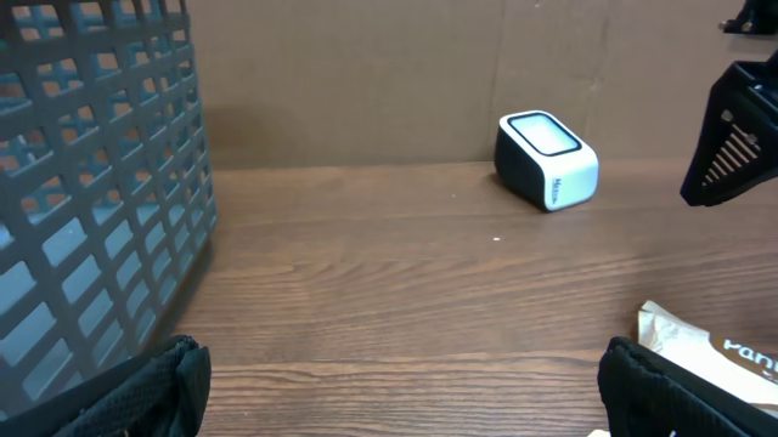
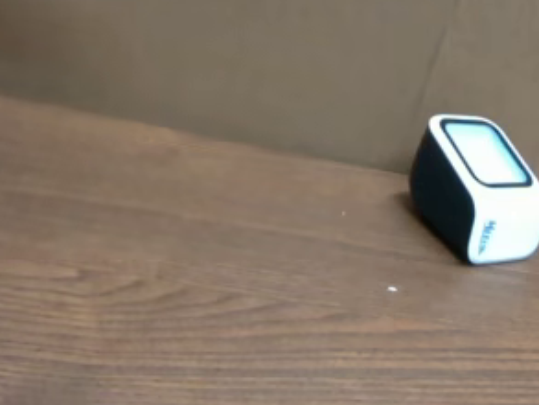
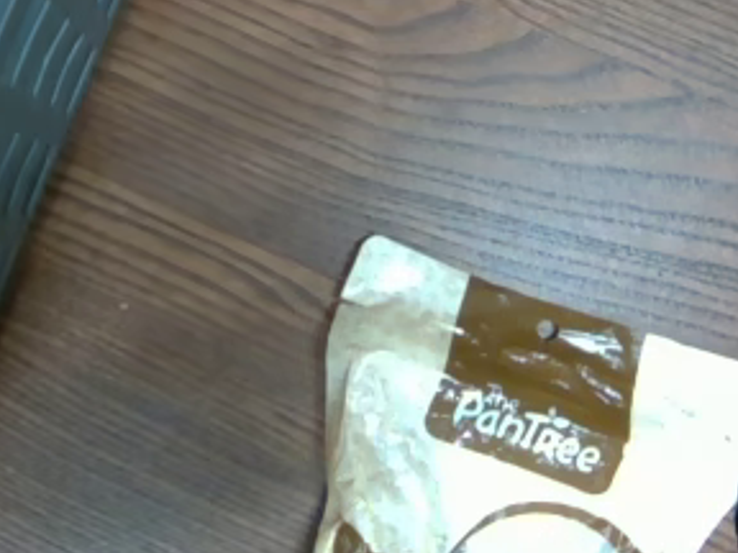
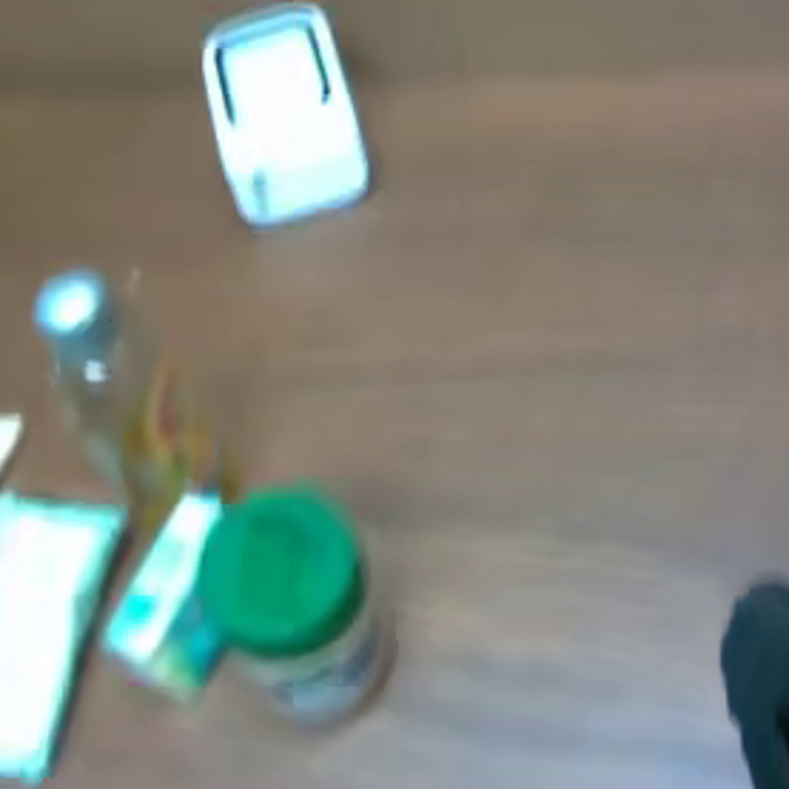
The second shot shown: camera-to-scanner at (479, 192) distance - 486mm.
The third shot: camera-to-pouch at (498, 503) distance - 301mm.
